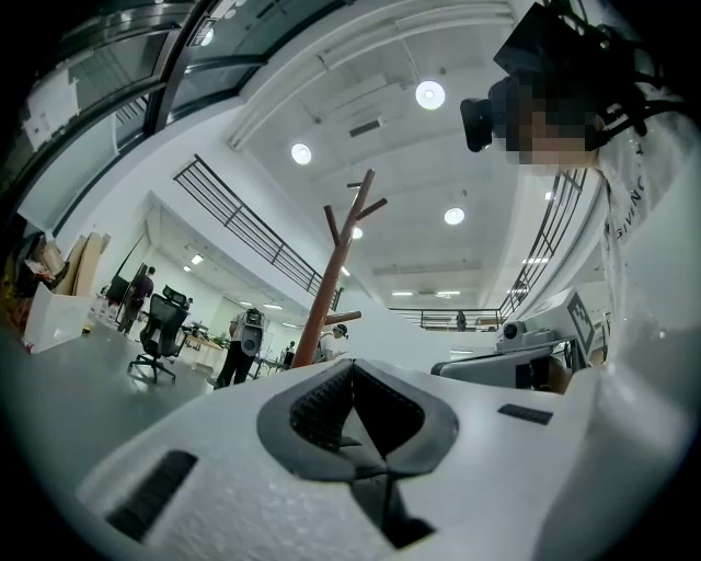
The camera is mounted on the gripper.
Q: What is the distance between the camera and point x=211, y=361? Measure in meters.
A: Around 2.94 m
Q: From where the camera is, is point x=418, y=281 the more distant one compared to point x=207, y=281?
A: Yep
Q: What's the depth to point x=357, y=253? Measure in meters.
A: Around 5.63 m
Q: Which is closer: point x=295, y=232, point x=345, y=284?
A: Point x=295, y=232
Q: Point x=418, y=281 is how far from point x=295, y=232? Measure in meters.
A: Around 4.68 m
